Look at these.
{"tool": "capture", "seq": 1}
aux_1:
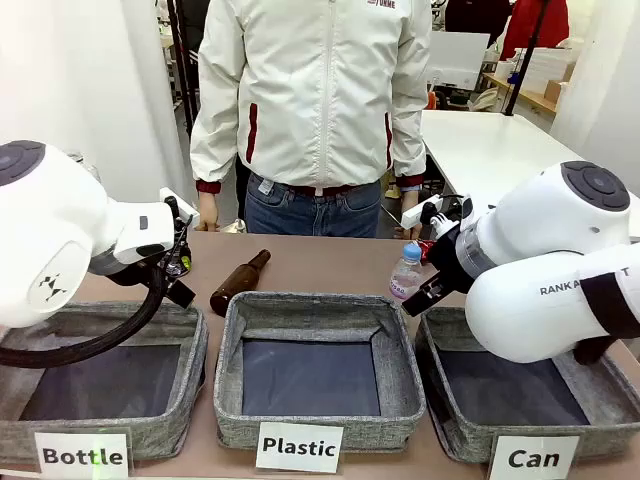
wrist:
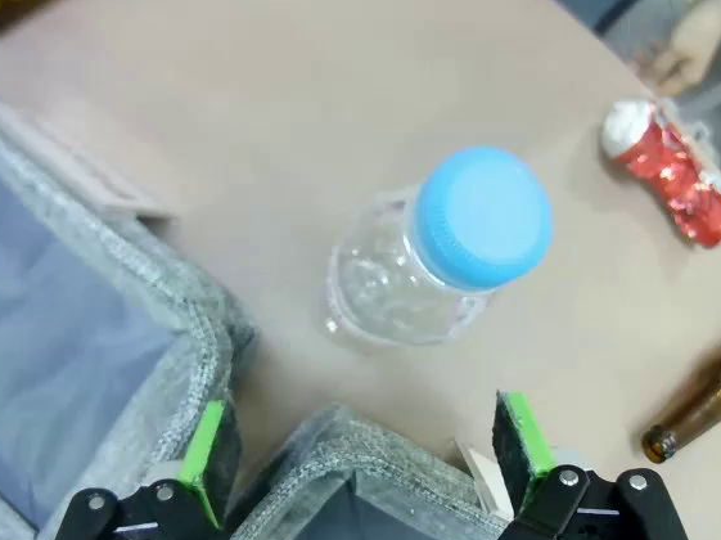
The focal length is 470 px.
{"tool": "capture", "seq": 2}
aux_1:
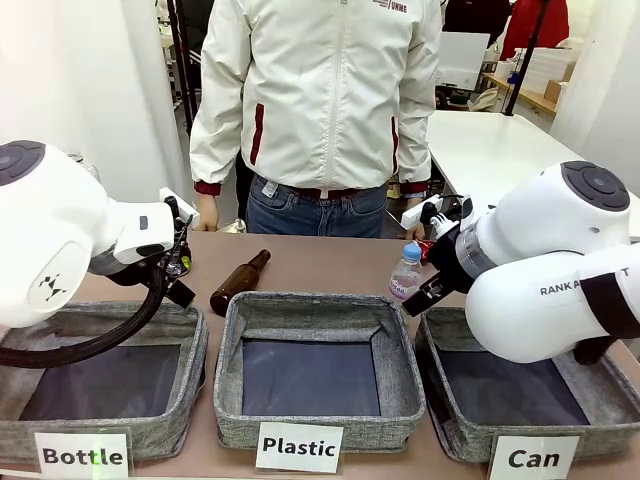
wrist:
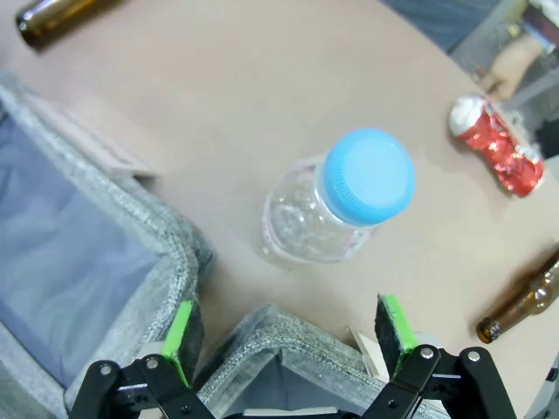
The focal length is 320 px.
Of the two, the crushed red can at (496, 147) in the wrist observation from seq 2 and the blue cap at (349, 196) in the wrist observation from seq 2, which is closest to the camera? blue cap
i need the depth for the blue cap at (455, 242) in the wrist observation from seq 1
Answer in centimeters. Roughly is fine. 9
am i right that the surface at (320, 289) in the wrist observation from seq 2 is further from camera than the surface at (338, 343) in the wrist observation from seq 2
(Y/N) Y
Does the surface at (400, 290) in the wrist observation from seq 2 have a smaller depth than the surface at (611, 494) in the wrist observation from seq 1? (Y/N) N
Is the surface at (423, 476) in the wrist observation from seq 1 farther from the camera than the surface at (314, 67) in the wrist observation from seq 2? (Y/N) N
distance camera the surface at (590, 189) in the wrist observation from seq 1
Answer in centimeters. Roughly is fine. 30
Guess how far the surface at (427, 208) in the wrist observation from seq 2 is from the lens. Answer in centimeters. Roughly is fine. 28
